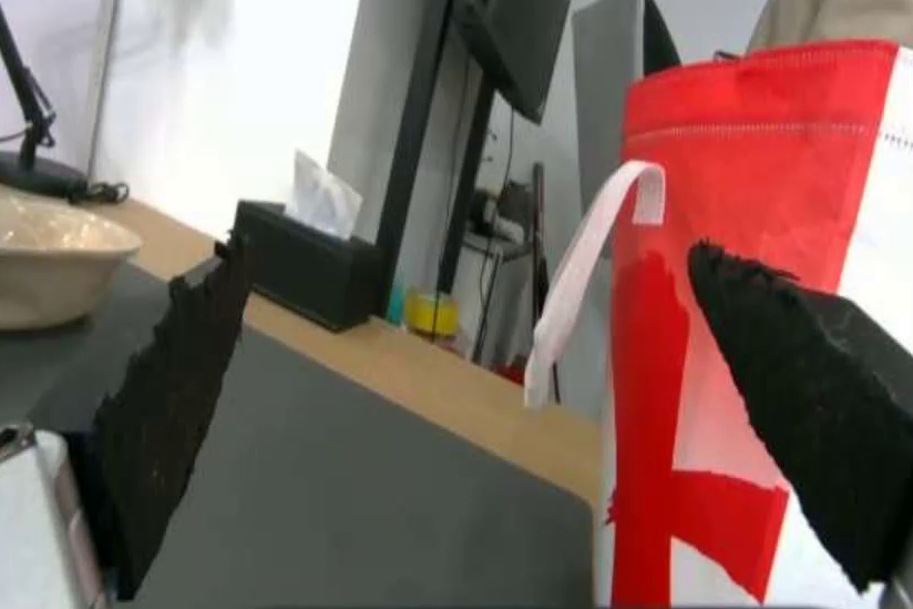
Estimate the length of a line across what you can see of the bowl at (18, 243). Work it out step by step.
True size ≈ 12.7 cm
Endpoints: (11, 330), (22, 197)
Size in pixels = √((22 - 11)² + (330 - 197)²) = 133 px
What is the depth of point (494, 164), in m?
2.830
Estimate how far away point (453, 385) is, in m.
0.764
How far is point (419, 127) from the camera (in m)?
1.037
